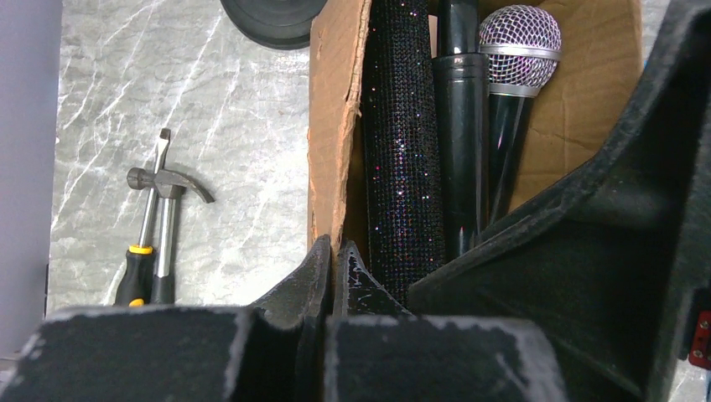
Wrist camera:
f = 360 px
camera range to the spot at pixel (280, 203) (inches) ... 11.9
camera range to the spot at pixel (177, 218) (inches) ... 12.0
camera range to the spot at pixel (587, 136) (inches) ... 7.4
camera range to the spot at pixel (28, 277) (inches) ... 12.2
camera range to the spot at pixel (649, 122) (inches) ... 2.7
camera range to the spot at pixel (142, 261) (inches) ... 11.4
